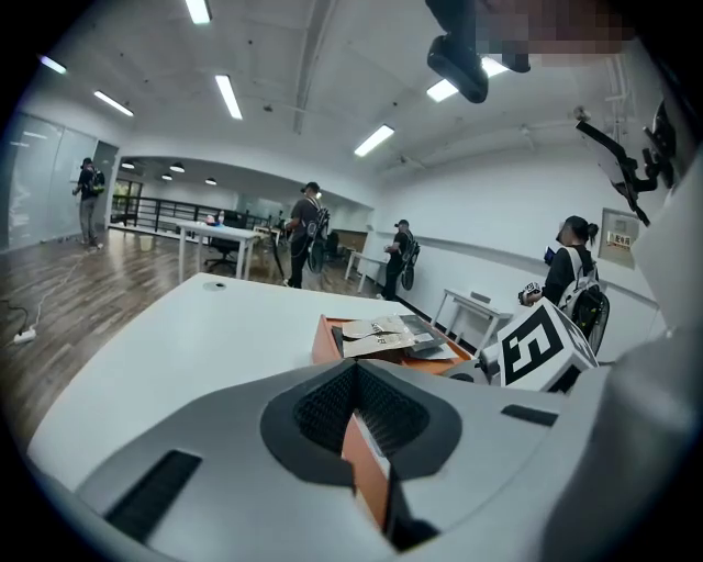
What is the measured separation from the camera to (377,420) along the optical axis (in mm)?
78

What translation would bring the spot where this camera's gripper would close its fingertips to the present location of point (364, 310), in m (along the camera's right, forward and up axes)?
(0.027, 0.448, -0.053)

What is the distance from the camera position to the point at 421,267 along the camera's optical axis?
3.107m

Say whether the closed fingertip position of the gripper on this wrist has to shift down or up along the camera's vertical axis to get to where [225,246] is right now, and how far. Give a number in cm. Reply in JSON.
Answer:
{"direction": "up", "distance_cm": 56.2}

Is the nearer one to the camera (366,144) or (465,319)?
(465,319)

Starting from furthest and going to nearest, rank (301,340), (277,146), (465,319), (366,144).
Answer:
(277,146) → (366,144) → (465,319) → (301,340)

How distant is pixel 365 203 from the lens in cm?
444.3

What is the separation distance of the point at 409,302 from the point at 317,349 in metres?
3.274

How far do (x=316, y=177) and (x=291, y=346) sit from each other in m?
4.493

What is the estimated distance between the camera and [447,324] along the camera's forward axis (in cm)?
241.5

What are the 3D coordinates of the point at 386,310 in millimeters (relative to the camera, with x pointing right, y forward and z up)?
(121, 613, -118)

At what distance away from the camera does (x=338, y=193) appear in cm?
412.2

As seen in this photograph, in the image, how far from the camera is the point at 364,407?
91 millimetres

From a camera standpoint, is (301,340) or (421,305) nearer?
(301,340)

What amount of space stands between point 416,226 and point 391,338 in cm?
351.4

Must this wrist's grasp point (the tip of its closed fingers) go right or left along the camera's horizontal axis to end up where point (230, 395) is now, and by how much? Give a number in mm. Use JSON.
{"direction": "left", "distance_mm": 59}

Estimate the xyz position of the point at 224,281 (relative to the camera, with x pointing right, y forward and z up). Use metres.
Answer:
(-0.391, 0.430, -0.008)

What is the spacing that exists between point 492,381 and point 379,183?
5.091 meters

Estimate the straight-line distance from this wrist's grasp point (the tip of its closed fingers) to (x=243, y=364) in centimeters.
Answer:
20.6

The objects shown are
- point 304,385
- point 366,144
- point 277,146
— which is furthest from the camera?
point 277,146

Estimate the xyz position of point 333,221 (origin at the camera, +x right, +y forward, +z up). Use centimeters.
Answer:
(-66.9, 524.6, 189.3)

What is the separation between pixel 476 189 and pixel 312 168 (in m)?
3.608

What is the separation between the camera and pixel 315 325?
0.378 m

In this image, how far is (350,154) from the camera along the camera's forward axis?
12.225 ft

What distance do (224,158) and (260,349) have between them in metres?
4.870

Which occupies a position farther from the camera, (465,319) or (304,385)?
(465,319)

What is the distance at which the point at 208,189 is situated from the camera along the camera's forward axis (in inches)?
133.50
